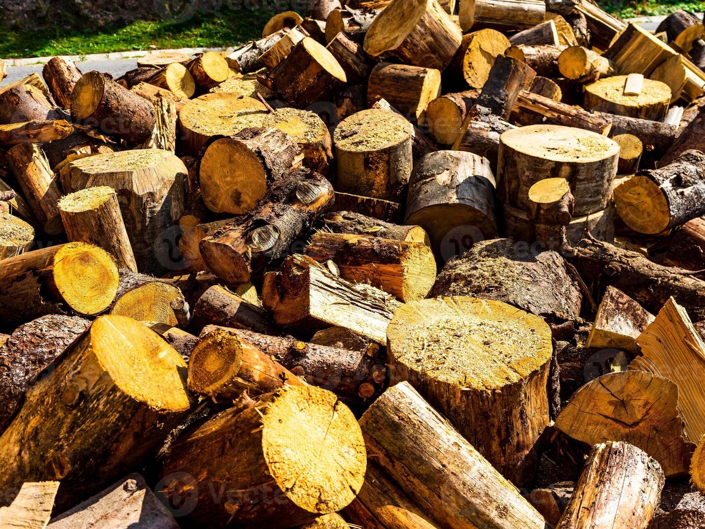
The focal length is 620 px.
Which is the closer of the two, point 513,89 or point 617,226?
point 617,226

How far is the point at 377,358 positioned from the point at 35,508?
5.27 ft

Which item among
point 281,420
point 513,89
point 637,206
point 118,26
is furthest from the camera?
point 118,26

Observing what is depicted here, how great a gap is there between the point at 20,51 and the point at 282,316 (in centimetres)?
956

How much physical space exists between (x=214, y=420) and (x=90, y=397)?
1.57 ft

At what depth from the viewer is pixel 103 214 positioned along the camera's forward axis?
3.91 metres

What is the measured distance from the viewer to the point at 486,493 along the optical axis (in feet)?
8.40

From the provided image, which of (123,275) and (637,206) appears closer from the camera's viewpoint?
(123,275)

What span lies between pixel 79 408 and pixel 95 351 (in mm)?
244

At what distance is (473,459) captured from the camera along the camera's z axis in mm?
2628

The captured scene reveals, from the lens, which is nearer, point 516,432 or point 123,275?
point 516,432

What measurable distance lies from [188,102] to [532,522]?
441 cm

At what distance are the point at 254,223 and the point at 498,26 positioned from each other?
4.44 m

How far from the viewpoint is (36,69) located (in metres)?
9.44

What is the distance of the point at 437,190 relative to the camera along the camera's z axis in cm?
453

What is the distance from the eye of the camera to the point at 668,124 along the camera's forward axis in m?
5.96

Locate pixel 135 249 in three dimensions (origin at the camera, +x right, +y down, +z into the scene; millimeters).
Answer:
(-1544, -109, 4428)

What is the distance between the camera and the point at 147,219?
4.38 metres

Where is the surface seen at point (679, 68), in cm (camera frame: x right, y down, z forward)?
(362, -217, 686)

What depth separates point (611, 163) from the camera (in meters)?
4.25

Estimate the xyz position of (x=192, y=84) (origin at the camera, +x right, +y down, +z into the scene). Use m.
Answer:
(-1.60, -1.80, 6.24)

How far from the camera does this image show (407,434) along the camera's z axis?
2637mm

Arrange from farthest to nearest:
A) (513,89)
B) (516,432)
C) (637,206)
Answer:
(513,89) > (637,206) > (516,432)
